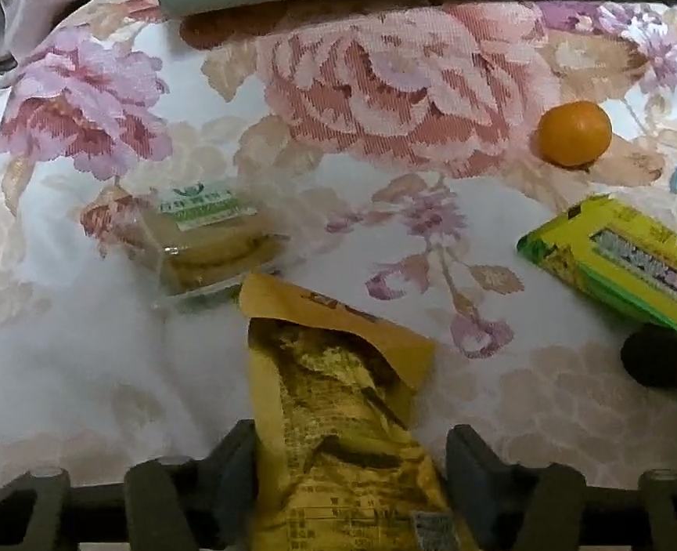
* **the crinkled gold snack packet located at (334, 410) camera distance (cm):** 14
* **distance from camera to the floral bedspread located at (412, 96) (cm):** 28
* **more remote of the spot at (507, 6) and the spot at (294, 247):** spot at (507, 6)
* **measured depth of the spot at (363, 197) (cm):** 25
